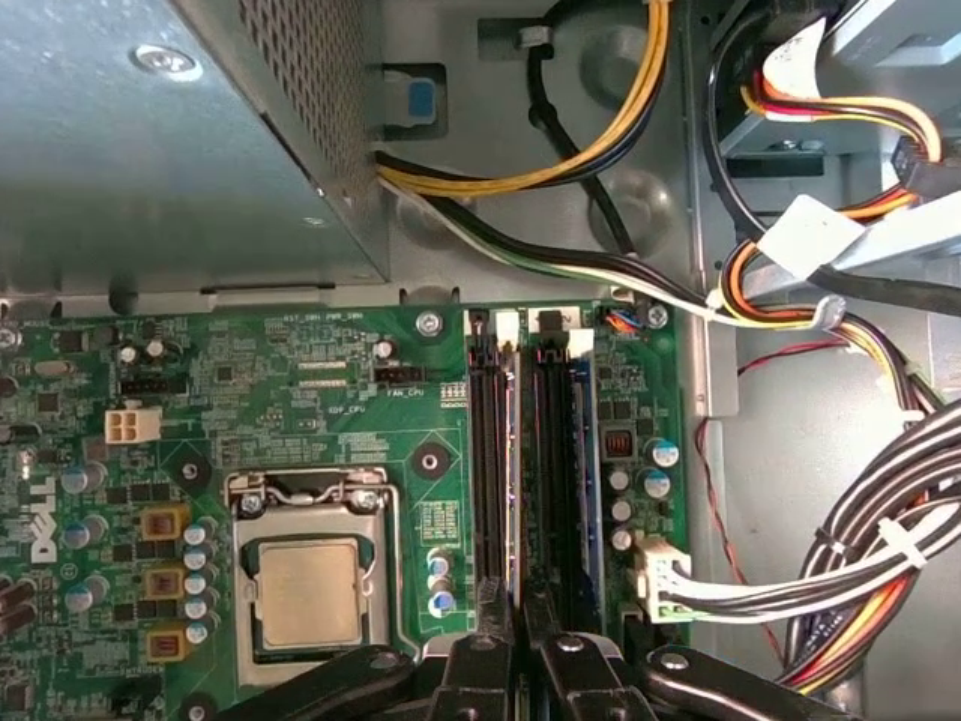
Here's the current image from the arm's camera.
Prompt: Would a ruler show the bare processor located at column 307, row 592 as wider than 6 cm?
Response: No.

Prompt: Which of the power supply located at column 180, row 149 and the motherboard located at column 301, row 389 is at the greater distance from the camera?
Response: motherboard

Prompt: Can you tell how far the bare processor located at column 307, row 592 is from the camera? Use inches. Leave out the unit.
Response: 7.1

